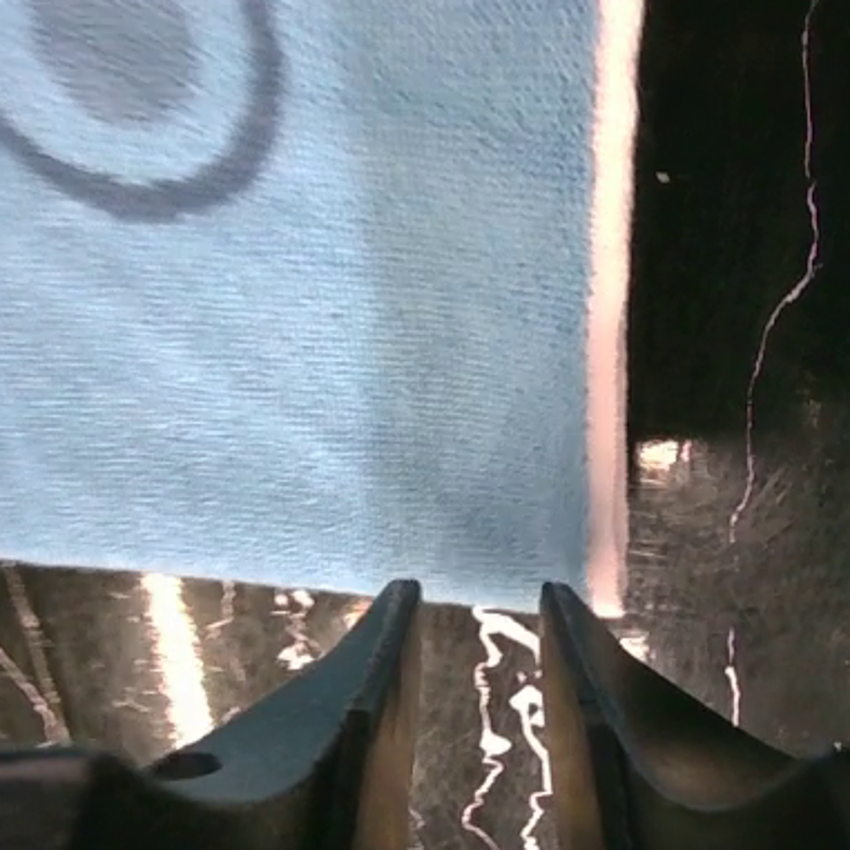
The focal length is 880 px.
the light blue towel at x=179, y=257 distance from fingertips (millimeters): 78
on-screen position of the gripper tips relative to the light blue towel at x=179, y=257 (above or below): below
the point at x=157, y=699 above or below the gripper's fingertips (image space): below
